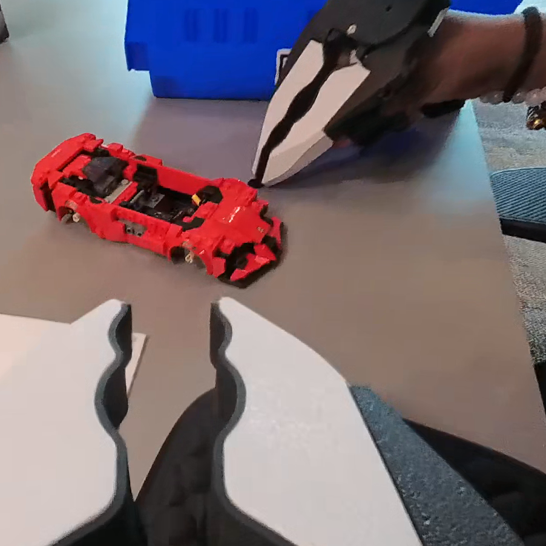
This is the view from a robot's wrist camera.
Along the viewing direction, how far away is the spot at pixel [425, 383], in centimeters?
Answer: 26.6 centimeters
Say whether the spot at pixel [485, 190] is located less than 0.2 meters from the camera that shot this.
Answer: No
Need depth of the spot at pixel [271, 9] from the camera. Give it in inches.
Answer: 15.8 inches
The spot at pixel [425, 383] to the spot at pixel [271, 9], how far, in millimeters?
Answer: 297 millimeters
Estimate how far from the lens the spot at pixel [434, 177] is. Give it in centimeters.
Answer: 39.7 centimeters
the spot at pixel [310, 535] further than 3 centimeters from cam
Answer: Yes
